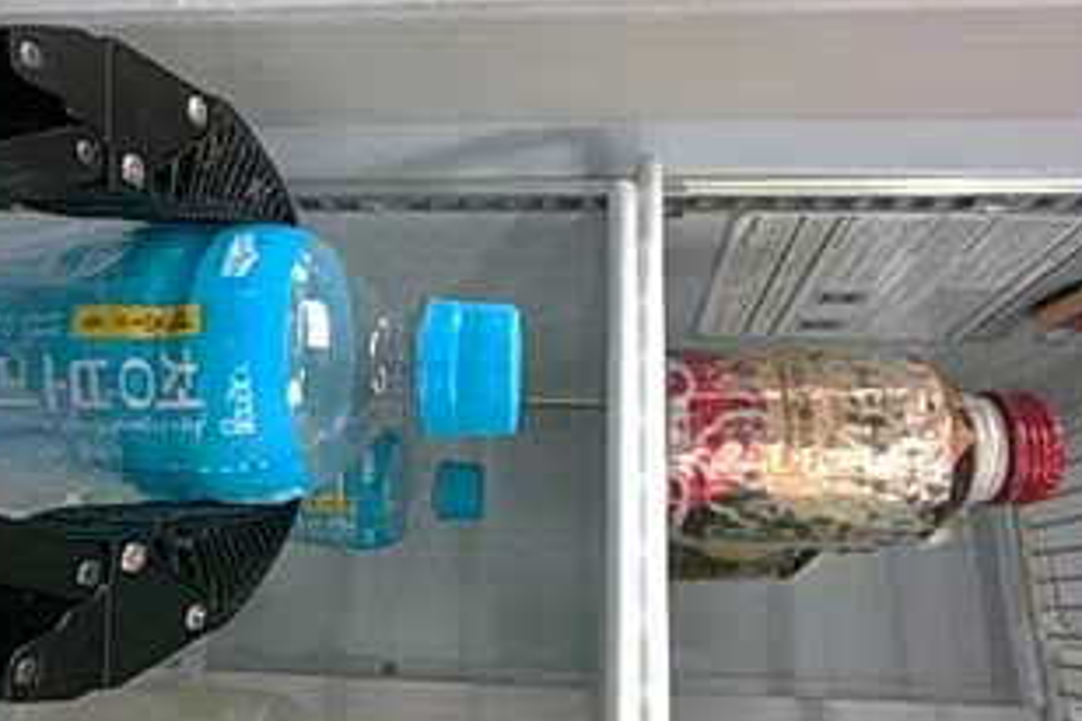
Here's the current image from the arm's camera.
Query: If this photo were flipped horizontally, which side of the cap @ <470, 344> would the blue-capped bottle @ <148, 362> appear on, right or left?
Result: right
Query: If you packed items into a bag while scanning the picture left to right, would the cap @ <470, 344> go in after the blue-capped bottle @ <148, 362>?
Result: yes
